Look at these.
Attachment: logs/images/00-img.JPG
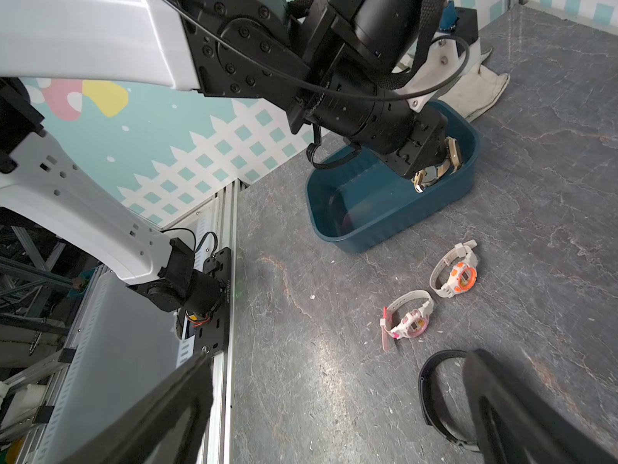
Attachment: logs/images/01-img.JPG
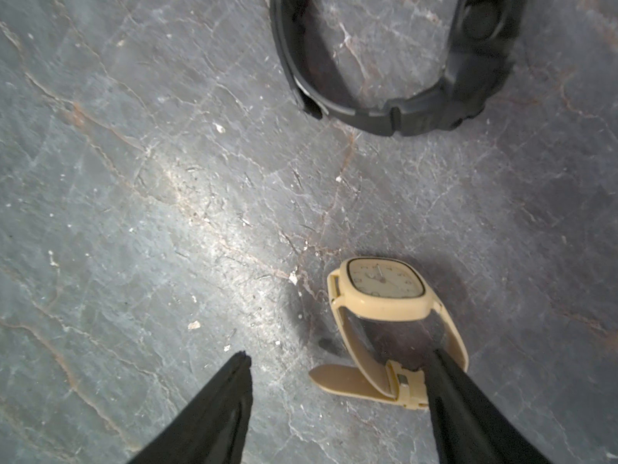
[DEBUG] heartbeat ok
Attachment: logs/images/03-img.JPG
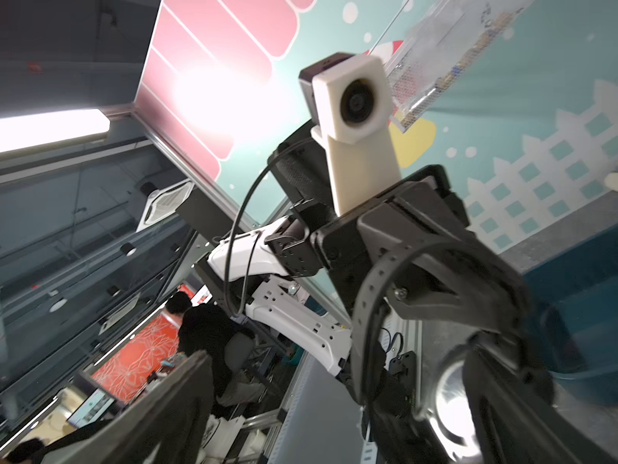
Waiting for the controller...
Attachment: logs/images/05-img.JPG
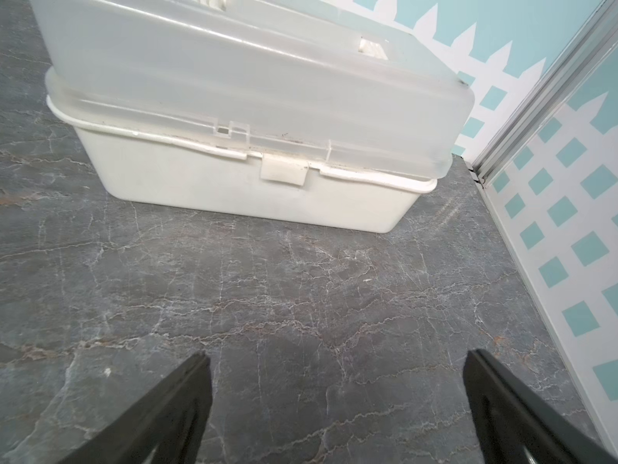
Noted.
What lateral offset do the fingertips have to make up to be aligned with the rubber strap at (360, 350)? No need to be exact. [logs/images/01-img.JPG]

1 centimeter to the right.

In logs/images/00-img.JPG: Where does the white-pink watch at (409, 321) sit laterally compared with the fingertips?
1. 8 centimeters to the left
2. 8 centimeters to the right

2.

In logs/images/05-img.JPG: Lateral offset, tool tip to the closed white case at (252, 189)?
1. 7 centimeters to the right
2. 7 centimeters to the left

2.

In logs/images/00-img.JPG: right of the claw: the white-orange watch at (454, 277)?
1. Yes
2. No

1.

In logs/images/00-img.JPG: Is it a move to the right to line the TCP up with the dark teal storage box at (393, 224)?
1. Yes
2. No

1.

